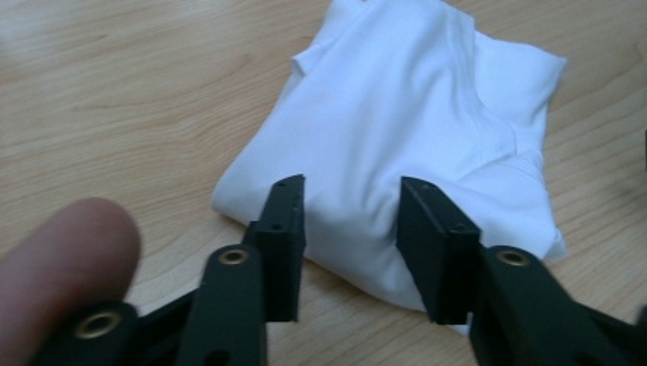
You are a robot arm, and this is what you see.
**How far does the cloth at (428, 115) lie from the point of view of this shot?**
137 mm

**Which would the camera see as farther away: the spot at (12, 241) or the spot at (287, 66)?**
the spot at (287, 66)

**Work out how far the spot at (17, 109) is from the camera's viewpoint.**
175 mm

